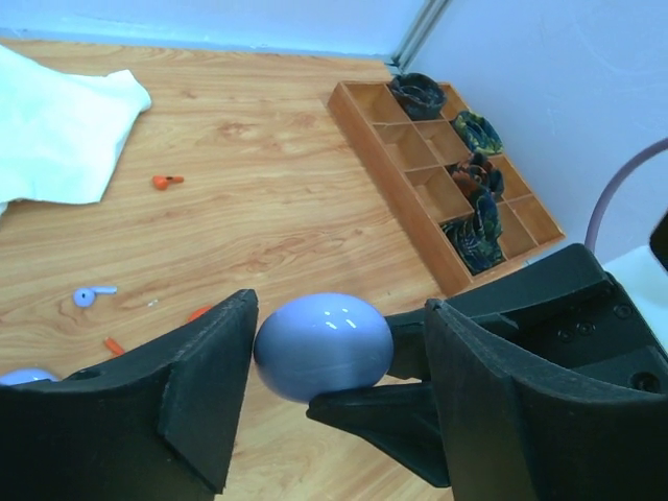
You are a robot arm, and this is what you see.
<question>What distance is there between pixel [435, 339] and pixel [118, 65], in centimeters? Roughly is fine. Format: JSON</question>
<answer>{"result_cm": 54}</answer>
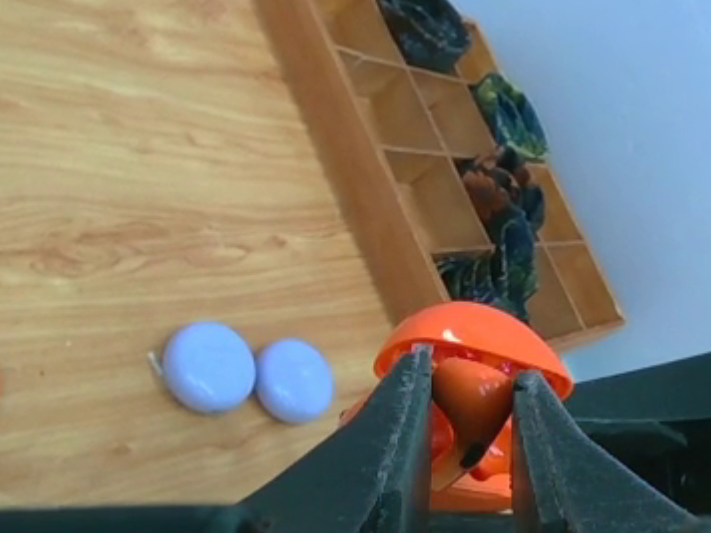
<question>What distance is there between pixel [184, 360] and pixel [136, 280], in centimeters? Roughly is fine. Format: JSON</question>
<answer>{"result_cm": 6}</answer>
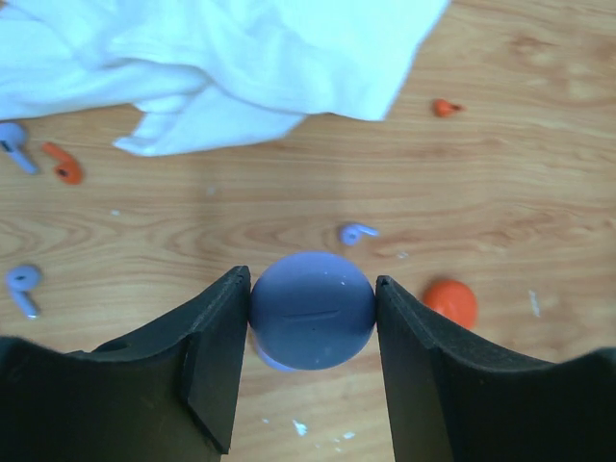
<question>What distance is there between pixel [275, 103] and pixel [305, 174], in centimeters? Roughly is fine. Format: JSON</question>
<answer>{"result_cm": 6}</answer>
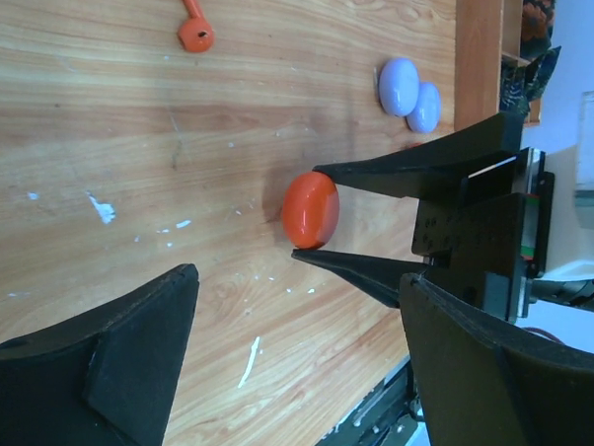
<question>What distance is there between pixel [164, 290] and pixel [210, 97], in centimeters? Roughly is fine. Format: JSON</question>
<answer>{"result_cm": 13}</answer>
